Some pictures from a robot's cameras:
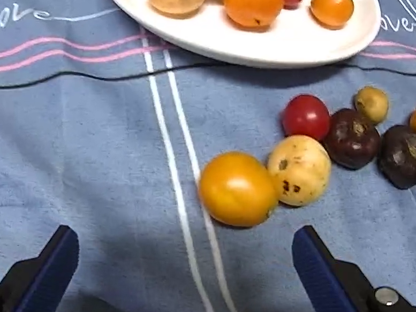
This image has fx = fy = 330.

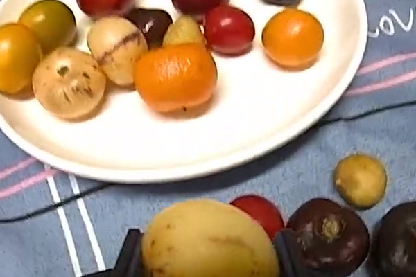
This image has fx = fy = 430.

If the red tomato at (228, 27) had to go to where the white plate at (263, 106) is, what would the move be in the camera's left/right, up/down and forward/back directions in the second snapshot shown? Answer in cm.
Right 2.0 centimetres, then down 4.8 centimetres, then back 0.6 centimetres.
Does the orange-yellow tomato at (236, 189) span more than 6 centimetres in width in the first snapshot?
No.
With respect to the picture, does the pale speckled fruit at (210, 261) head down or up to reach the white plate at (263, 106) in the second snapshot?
Up.
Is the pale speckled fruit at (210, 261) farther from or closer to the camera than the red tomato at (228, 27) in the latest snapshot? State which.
Closer.
